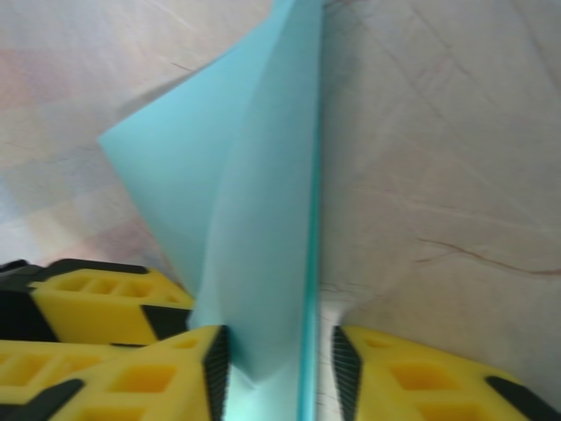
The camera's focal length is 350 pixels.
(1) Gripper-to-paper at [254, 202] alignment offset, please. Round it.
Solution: 1 centimetre left, 4 centimetres up
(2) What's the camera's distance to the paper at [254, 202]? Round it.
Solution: about 8 centimetres
